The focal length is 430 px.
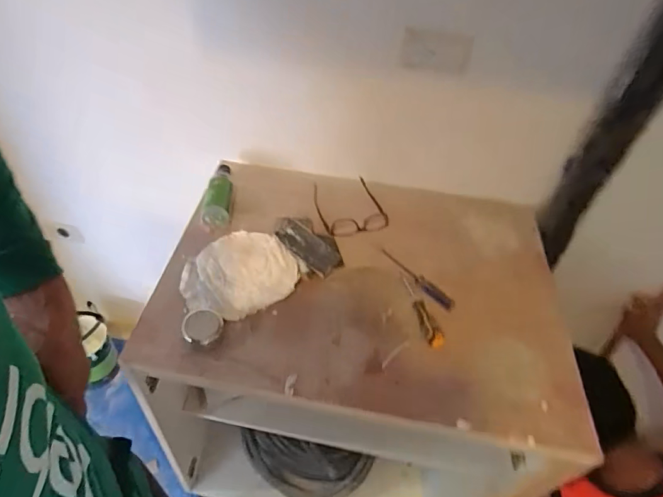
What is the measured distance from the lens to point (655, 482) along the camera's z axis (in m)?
0.842

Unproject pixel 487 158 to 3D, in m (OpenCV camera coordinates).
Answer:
(0.328, -0.190, 0.953)

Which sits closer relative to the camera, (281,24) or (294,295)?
(281,24)

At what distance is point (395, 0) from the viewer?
630mm

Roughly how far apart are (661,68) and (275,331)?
0.766m

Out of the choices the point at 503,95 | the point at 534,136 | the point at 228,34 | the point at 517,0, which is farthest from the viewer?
the point at 534,136

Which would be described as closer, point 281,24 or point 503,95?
point 281,24

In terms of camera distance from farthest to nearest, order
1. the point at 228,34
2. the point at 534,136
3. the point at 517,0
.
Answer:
the point at 534,136 > the point at 228,34 > the point at 517,0

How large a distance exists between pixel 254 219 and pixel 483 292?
18.98 inches

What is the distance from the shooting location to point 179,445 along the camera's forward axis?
1182 millimetres

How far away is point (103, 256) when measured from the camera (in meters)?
1.141

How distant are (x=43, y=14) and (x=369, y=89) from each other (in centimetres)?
57.3

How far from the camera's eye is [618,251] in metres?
1.212

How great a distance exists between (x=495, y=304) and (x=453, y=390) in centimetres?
20.4

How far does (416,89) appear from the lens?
796mm

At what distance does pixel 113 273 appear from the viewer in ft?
3.859

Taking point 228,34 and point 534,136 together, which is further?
point 534,136

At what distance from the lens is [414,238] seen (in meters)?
0.933

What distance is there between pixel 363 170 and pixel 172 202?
50.1 cm

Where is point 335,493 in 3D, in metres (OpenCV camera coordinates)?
(0.007, 0.684, 1.208)

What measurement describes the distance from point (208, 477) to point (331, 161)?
97.1 cm

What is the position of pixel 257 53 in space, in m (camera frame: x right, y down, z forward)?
(-0.131, -0.343, 0.748)

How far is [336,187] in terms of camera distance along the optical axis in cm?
102.8
